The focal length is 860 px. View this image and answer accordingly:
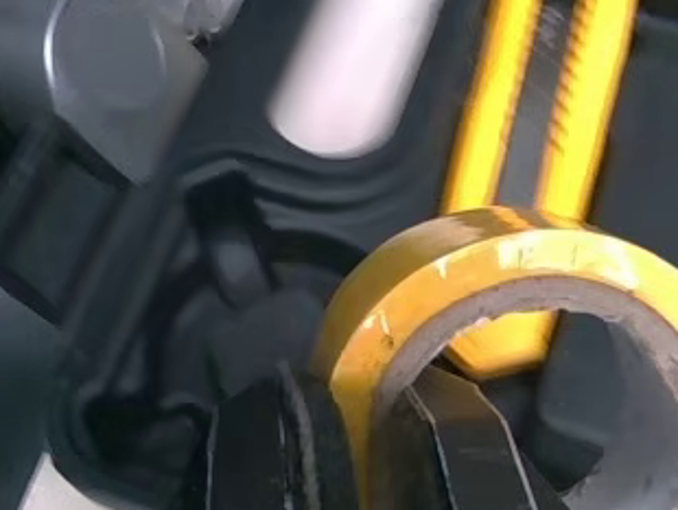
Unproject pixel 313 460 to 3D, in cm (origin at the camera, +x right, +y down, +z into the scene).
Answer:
(-0.2, 1.8, 7.2)

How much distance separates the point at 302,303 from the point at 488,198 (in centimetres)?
4.3

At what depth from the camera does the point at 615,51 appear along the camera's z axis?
0.190m

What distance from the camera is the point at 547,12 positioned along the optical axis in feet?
0.639

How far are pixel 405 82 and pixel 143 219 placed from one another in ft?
0.217

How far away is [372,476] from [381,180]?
9.0cm

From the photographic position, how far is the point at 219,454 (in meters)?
0.074

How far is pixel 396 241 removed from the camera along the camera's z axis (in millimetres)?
98

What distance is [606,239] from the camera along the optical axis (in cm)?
8.7

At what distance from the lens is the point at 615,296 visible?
0.286 feet

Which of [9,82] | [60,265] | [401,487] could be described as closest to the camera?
[401,487]

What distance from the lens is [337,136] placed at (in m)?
0.178

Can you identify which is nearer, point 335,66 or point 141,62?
point 335,66

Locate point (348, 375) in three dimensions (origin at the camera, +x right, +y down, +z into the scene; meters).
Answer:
(0.001, 0.012, 0.087)

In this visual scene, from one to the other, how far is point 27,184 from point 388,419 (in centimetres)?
8.8

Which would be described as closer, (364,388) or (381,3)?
(364,388)

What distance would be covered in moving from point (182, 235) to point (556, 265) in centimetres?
8.8

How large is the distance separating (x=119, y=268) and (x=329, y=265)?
39mm

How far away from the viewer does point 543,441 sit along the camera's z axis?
0.498ft

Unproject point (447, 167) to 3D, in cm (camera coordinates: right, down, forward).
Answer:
(2.1, -1.7, 17.7)

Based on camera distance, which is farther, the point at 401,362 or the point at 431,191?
the point at 431,191

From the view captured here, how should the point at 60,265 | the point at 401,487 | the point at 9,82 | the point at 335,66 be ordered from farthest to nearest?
the point at 9,82
the point at 335,66
the point at 60,265
the point at 401,487

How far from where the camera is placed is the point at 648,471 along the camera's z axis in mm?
97
